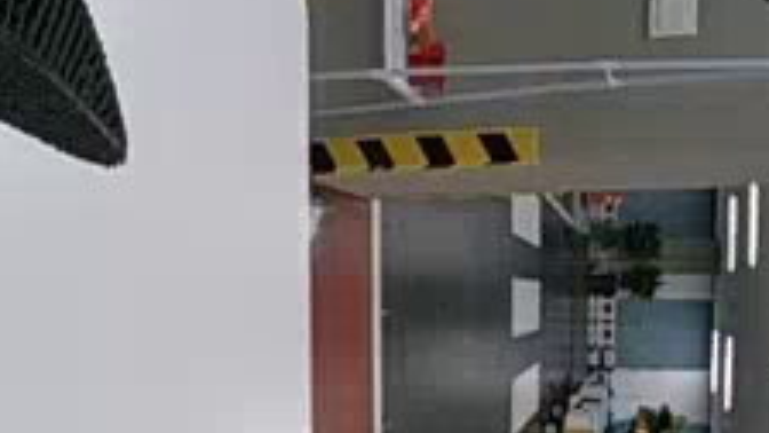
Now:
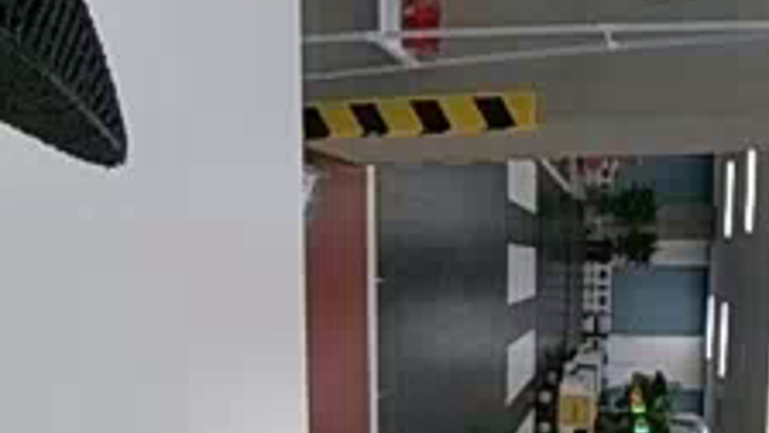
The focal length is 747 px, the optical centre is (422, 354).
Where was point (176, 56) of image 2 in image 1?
[189, 91]
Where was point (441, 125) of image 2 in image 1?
[445, 160]
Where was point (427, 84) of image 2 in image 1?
[432, 120]
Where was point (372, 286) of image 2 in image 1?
[377, 318]
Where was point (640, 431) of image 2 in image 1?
out of view
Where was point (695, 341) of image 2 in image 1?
[700, 375]
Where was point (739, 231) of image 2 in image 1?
[743, 266]
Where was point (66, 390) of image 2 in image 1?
[79, 406]
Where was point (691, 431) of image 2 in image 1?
out of view
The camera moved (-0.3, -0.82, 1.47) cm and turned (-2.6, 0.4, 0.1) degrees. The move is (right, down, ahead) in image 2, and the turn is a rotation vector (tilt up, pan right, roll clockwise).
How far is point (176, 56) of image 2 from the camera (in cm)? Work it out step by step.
Match in image 1: (189, 91)
Lens distortion: small
Without the rotation = (189, 91) rotated by (2.6, -0.4, -0.1) degrees = (179, 52)
Shift in y = 52 - 56 = -4 px, too small to triangulate
Estimated depth ≈ 45.8 cm
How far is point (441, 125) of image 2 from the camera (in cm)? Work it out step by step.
Match in image 1: (445, 160)
Lens distortion: small
Without the rotation = (445, 160) rotated by (2.6, -0.4, -0.1) degrees = (440, 123)
Shift in y = 123 - 125 = -2 px, too small to triangulate
Estimated depth ≈ 218.0 cm
